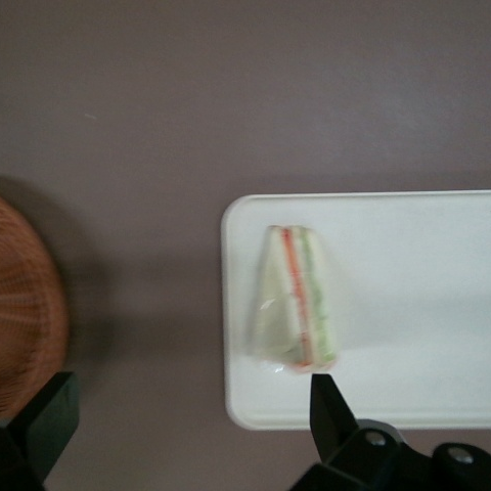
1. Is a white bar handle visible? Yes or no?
No.
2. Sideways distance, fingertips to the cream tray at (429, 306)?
Right by 23.3 centimeters.
